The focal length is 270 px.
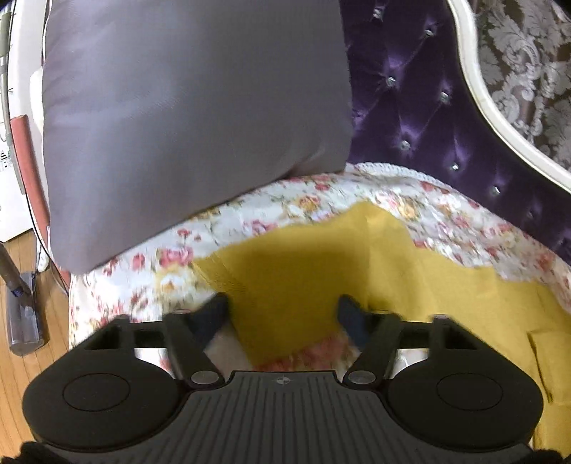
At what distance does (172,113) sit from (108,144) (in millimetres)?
49

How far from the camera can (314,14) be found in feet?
0.715

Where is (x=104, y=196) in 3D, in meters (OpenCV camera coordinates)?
(-0.118, -0.028, 0.147)

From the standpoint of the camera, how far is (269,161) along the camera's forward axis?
0.232 m

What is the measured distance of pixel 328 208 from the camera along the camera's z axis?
25.0cm

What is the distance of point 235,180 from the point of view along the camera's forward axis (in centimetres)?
21.5

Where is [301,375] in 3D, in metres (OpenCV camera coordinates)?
(0.005, 0.035, 0.062)

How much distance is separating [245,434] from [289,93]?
249mm

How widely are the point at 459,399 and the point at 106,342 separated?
0.360 ft

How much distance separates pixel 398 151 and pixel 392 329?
0.398m

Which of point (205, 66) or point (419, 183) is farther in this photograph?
point (419, 183)

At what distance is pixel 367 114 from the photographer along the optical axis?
1.280ft

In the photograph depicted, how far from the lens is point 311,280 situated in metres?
0.168

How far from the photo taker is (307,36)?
0.711ft

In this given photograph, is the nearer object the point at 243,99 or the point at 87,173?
the point at 87,173

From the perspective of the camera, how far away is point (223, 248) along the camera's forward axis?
0.182m

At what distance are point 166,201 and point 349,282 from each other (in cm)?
13.9

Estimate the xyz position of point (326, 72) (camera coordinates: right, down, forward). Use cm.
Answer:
(4.9, -18.2, 24.8)

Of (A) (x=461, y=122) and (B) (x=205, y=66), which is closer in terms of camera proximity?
(B) (x=205, y=66)

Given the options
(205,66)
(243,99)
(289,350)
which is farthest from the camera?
(243,99)

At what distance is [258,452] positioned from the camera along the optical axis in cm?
3.8

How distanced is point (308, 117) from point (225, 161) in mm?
104

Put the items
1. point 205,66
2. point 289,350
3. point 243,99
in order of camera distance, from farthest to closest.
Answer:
point 243,99 → point 205,66 → point 289,350
